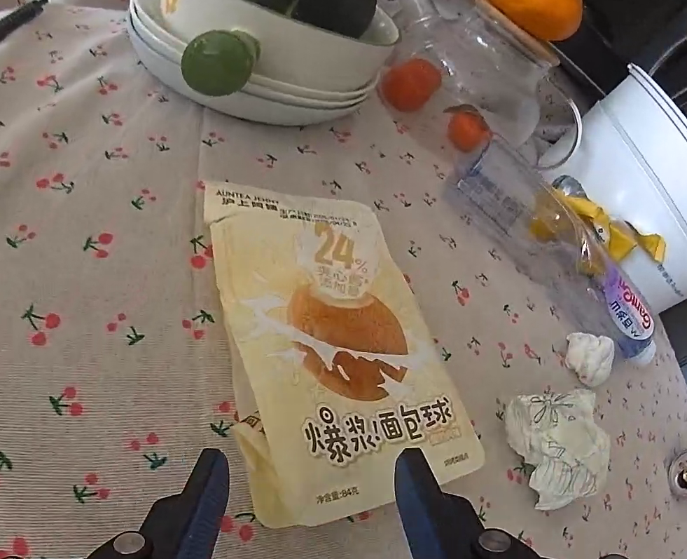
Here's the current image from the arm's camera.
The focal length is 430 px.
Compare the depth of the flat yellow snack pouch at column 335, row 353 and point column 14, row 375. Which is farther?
flat yellow snack pouch at column 335, row 353
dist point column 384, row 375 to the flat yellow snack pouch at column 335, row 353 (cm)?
2.2
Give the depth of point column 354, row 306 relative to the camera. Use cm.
18.0
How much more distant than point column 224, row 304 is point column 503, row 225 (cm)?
14.2
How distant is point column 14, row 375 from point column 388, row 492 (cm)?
13.6
